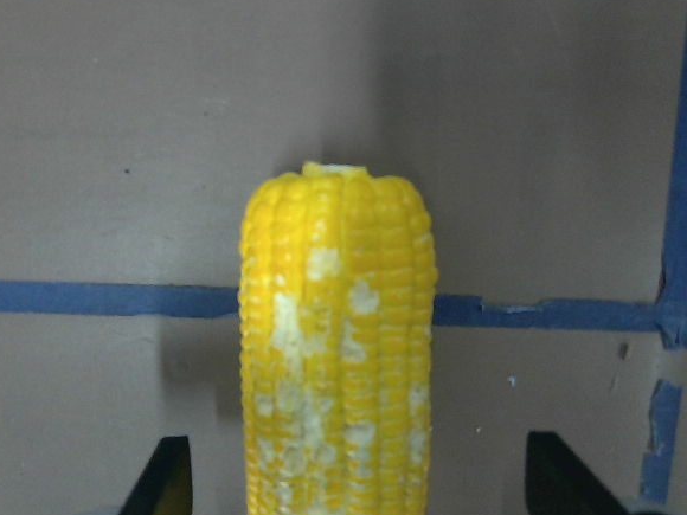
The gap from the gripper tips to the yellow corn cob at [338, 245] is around 7.1 cm.
